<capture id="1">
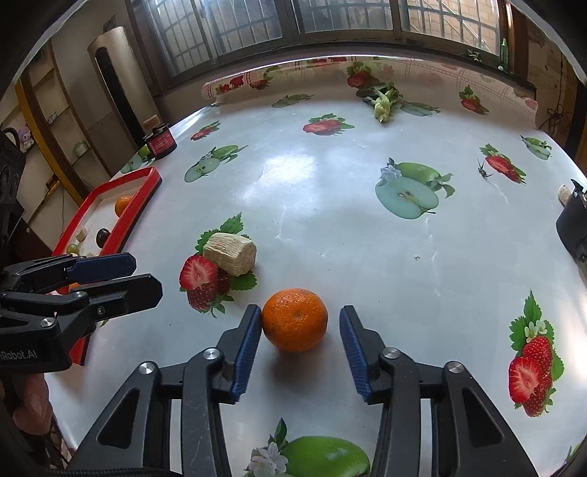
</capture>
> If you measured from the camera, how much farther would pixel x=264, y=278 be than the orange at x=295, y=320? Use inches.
2.0
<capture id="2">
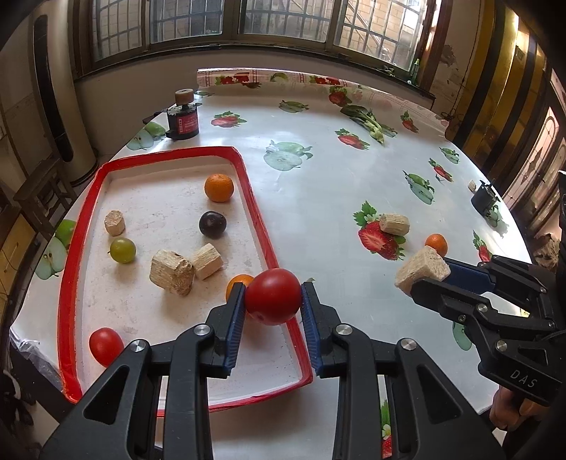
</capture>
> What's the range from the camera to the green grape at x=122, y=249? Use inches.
6.8
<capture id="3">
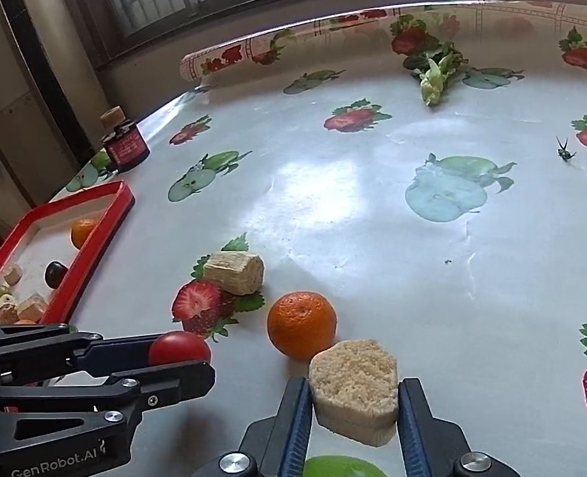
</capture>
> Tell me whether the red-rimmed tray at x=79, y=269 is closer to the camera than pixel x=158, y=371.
no
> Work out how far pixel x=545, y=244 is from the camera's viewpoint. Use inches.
8.2
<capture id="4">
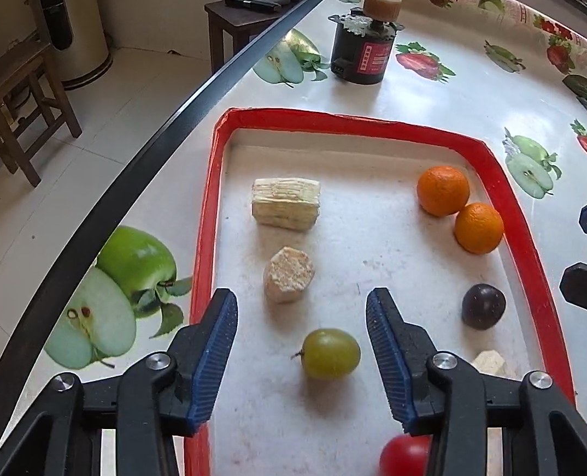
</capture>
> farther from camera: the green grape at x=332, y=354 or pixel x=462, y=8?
pixel x=462, y=8
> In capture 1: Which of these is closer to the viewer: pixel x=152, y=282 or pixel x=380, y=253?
pixel x=152, y=282
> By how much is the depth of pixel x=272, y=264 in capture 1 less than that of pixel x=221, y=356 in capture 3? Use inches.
2.3
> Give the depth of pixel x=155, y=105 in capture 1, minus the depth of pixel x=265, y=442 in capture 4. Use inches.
47.8
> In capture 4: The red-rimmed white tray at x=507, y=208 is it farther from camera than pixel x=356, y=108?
no
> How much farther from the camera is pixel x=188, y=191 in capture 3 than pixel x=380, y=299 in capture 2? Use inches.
8.1
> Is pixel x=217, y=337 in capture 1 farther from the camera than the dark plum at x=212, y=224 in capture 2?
no
